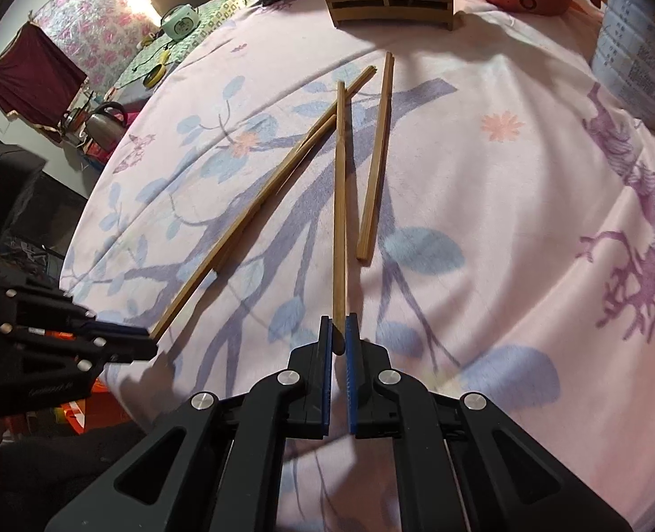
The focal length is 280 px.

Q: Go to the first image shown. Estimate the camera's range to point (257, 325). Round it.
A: 6 inches
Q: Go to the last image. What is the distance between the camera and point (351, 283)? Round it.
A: 6 inches
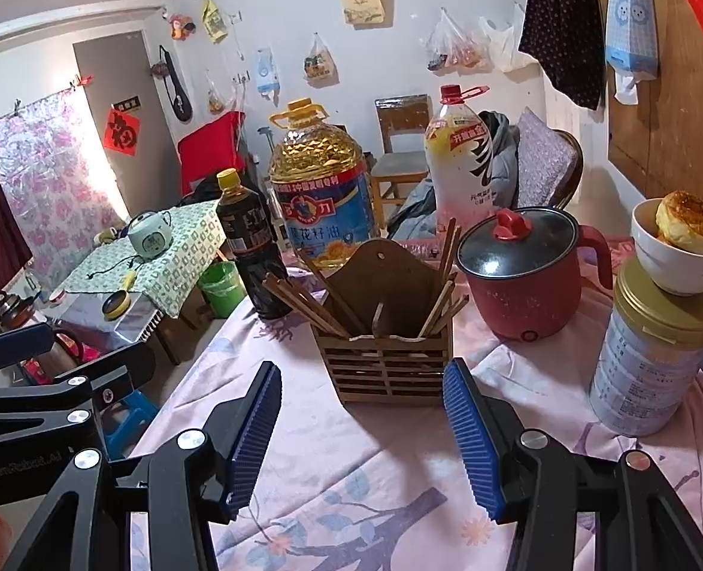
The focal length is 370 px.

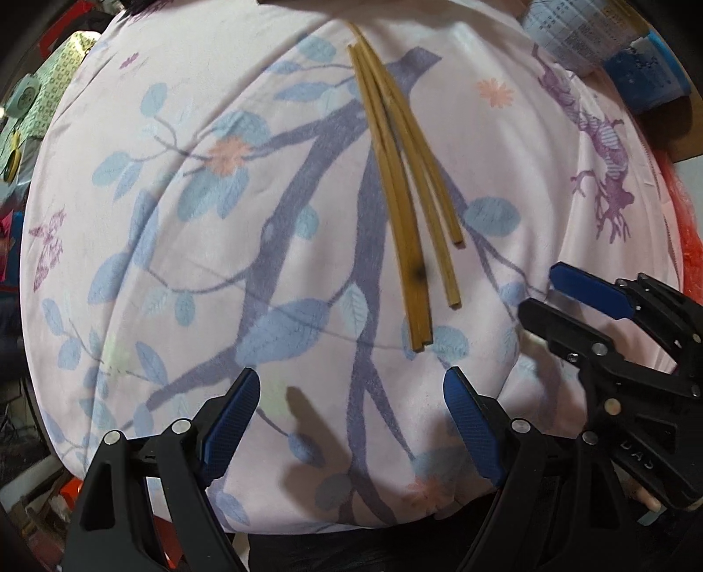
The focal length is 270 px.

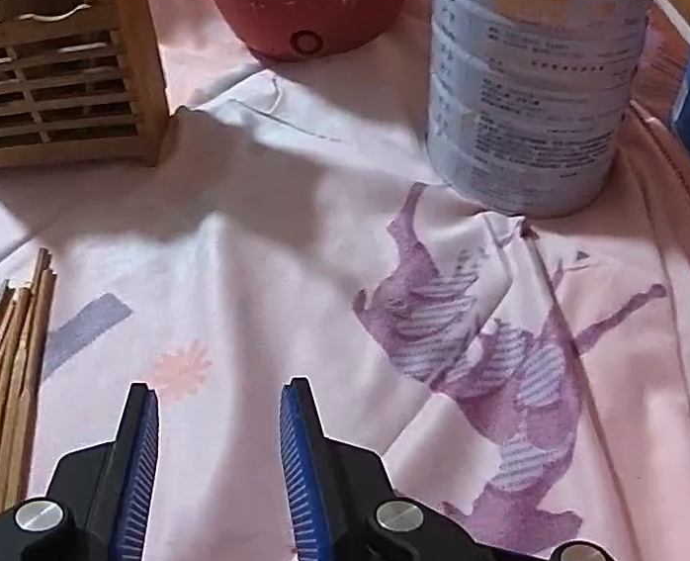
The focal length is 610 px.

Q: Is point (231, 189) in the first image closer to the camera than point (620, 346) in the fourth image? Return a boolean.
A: true
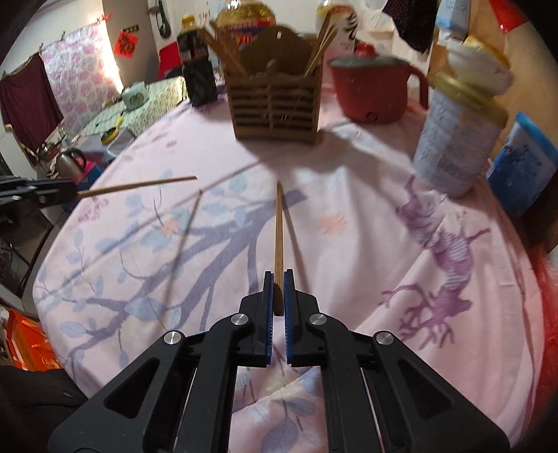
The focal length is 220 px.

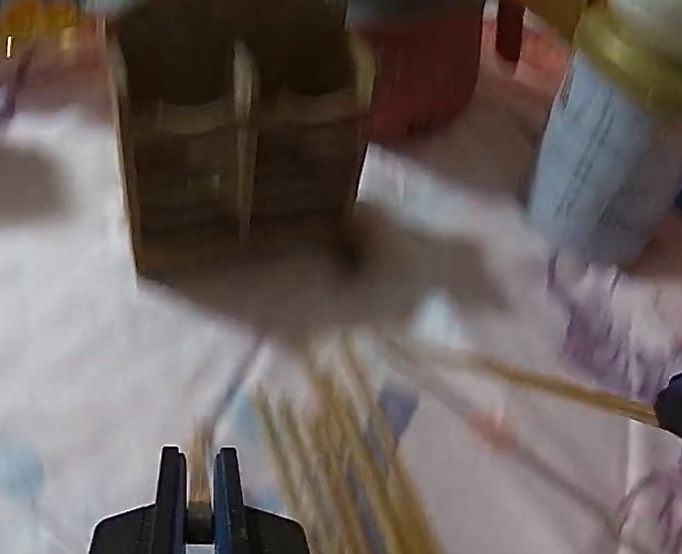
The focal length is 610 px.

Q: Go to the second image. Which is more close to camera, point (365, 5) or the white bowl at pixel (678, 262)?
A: the white bowl at pixel (678, 262)
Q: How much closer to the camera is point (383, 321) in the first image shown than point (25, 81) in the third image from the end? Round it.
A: 7 inches
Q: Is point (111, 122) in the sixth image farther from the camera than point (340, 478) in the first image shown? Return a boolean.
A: true
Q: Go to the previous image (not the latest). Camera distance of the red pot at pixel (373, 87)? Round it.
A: 12 inches
